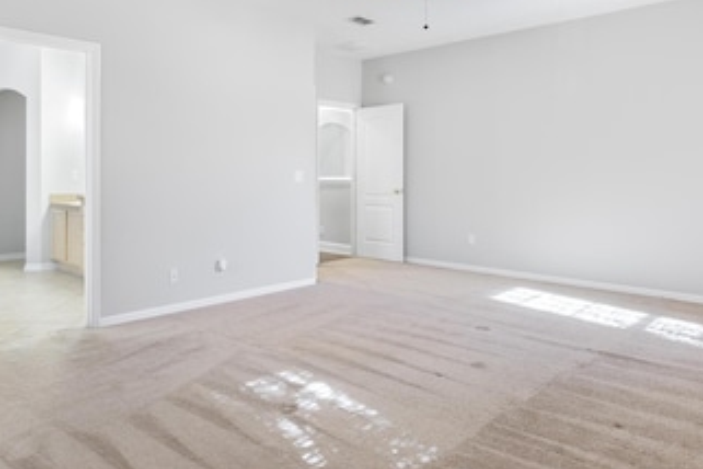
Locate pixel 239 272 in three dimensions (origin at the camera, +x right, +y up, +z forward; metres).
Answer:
(-1.09, -0.34, 5.40)

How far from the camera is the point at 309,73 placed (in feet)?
19.4

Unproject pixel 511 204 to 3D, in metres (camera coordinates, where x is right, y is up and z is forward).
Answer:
(1.79, 0.39, 6.80)

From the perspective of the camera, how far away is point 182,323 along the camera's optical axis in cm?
450

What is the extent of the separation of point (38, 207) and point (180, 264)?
290cm

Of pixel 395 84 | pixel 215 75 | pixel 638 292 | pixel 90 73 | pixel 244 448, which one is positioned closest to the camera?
pixel 244 448

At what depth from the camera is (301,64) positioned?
5.78 m

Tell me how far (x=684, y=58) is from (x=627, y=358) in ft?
10.3

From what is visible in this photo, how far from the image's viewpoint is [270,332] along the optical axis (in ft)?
14.3

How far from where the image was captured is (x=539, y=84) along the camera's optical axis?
6.40 m

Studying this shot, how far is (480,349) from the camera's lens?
13.5 feet

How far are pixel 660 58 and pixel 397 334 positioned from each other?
378 cm

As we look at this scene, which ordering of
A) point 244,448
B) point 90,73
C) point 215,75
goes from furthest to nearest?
point 215,75 > point 90,73 > point 244,448

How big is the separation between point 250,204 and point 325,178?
3.50 meters

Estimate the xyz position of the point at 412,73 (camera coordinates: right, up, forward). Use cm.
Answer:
(77, 215, 741)

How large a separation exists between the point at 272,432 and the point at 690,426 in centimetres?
200

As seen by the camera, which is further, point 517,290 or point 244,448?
point 517,290

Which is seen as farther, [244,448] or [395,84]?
[395,84]

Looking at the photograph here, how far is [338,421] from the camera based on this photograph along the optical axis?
2891 millimetres

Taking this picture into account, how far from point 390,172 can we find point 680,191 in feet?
10.8

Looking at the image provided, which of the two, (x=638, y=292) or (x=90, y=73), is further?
(x=638, y=292)

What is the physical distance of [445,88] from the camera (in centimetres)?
713

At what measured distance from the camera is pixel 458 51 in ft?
22.9
